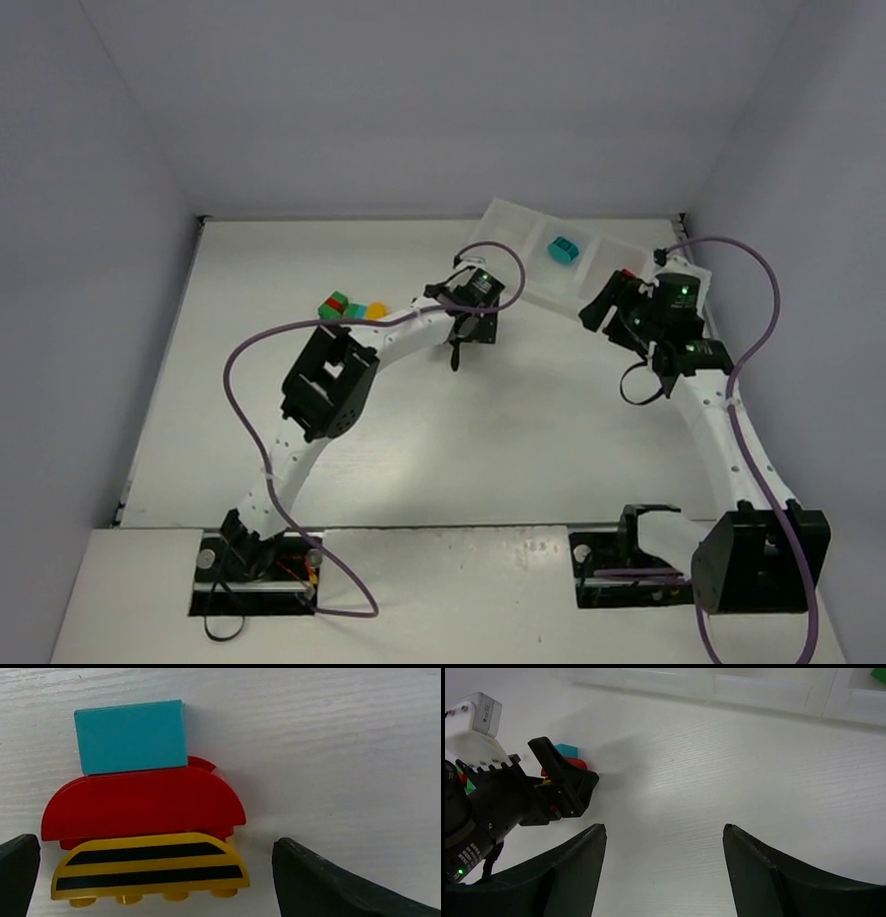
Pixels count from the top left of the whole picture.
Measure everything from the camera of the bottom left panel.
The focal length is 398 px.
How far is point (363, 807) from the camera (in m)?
0.143
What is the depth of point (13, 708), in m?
0.142
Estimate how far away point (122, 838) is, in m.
0.119
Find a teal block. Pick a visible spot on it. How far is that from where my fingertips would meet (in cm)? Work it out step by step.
Where the fingertips would meet: at (152, 844), depth ≈ 14.9 cm
Teal block: at (131, 737), depth ≈ 11.2 cm
Forward = object depth - fingertip depth = 11.2 - 14.9 = -3.7 cm
Right of the fingertips ≈ -0.5 cm
Down from the fingertips ≈ -3.4 cm
Distance = √(forward² + right² + down²) = √((-3.7)² + (-0.5)² + (-3.4)²) = 5.0 cm
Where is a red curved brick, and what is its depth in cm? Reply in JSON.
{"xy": [141, 805], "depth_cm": 11.5}
